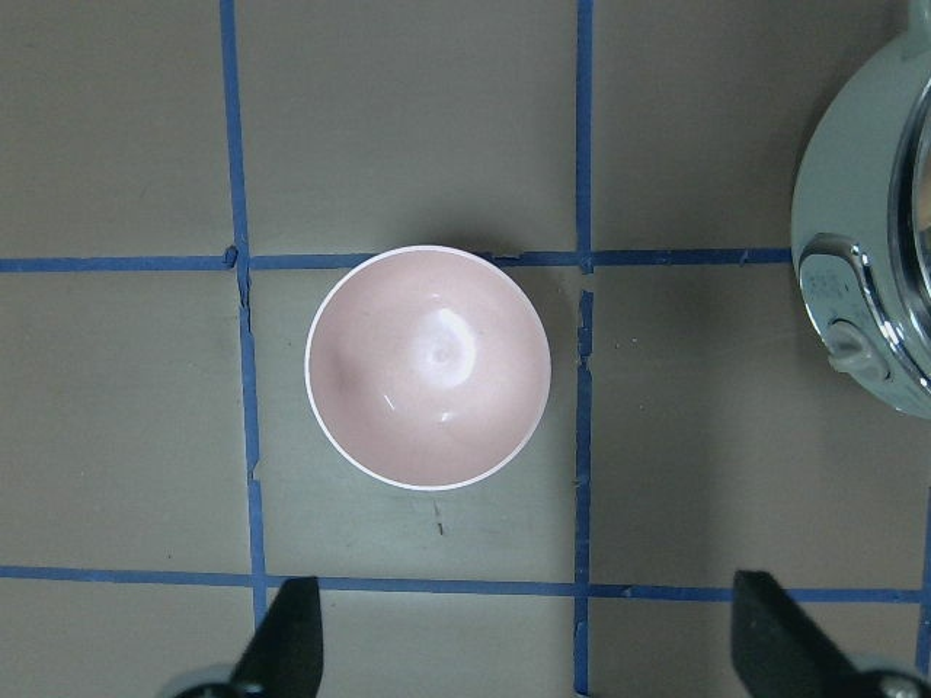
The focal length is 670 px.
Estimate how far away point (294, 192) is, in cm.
46.5
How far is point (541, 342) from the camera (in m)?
0.401
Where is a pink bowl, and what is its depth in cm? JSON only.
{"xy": [428, 355], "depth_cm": 46.7}
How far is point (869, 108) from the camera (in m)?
0.341
